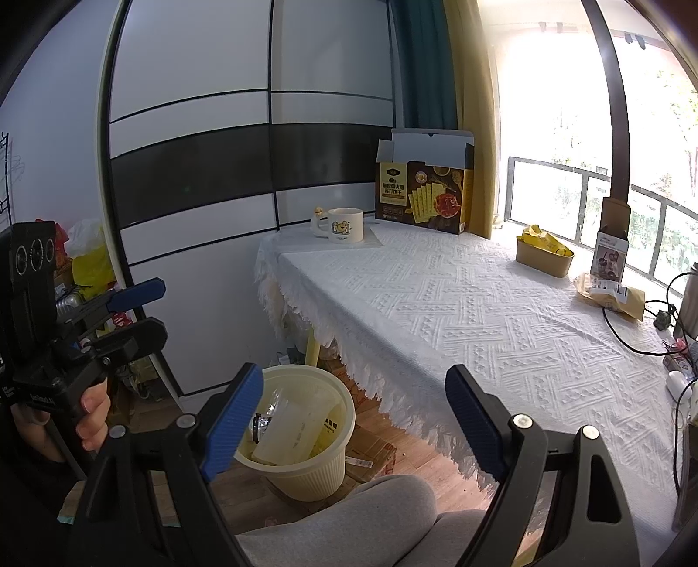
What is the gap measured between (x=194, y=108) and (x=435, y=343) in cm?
91.1

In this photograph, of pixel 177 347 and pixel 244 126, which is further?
pixel 177 347

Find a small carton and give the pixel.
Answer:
(611, 253)

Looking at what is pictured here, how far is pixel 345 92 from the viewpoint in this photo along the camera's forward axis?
2.690ft

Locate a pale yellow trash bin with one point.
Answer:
[336,462]

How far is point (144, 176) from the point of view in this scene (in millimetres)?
583

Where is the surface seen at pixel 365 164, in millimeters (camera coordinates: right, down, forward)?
(51, -521, 999)

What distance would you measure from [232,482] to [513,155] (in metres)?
3.05

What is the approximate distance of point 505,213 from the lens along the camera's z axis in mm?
2257

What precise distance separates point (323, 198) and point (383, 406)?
81.2 centimetres

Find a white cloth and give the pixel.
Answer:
(458, 305)

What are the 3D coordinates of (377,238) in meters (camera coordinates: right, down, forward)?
(0.068, -0.154, 0.751)

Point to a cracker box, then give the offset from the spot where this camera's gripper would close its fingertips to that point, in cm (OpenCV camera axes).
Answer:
(423,192), offset (23.2, -36.8, 69.3)

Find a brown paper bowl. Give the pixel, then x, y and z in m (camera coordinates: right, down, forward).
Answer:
(544, 261), at (0.473, -0.079, 0.537)

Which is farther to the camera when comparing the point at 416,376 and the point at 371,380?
the point at 371,380

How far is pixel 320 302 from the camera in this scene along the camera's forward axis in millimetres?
493

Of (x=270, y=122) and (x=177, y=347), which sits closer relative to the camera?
(x=270, y=122)

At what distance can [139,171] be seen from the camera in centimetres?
56.7

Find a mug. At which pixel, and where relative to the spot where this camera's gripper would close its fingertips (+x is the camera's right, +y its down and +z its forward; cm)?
[345,225], offset (-2.2, -21.4, 56.1)

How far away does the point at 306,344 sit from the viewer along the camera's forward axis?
0.92m

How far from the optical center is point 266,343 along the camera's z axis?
41.52 inches

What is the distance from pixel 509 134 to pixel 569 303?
94.93 inches

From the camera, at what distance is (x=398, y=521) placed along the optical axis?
0.831ft
